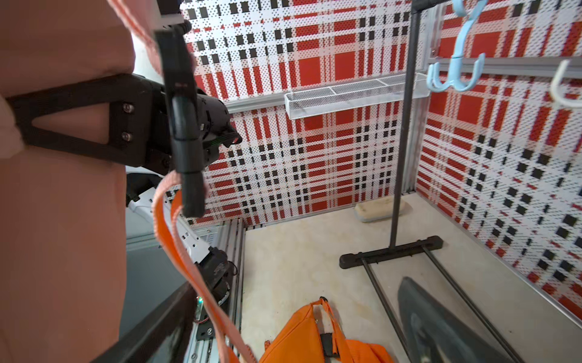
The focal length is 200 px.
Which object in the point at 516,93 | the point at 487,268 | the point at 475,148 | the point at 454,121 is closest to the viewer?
the point at 516,93

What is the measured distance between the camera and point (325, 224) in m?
0.758

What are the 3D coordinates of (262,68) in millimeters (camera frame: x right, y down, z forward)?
(-93, -309, 613)

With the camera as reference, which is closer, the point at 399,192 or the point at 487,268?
the point at 399,192

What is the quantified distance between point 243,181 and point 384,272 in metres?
0.540

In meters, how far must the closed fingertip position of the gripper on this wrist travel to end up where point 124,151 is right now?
0.158

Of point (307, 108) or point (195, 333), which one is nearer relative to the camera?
point (195, 333)

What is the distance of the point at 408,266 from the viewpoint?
1.894ft

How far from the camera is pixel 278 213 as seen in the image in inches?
33.99

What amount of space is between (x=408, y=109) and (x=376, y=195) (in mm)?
556

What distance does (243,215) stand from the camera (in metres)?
0.838

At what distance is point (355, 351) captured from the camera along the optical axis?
1.395ft

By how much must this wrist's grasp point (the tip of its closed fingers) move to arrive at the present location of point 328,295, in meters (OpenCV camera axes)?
(0.093, 0.237, 0.443)

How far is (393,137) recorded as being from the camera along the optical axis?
80.4 centimetres

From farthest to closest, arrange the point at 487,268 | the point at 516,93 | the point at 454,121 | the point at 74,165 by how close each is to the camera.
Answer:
the point at 454,121, the point at 487,268, the point at 516,93, the point at 74,165

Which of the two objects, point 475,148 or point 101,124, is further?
point 475,148

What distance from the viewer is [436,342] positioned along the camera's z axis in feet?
0.223

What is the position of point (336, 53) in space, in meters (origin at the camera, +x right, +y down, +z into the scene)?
(0.134, -0.362, 0.630)

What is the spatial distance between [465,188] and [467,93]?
276 mm

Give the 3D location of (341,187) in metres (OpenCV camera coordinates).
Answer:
(0.206, 0.036, 0.865)

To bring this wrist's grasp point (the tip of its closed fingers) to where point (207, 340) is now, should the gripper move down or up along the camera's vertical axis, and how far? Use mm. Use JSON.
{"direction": "down", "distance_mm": 308}

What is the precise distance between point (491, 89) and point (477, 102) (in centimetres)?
4.3

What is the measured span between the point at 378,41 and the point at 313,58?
21.3 centimetres

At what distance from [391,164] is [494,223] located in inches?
14.23

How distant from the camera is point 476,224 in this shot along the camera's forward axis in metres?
0.652

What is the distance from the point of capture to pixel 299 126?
0.715m

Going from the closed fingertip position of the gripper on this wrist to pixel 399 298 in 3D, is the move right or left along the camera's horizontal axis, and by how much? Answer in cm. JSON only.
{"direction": "right", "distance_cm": 4.8}
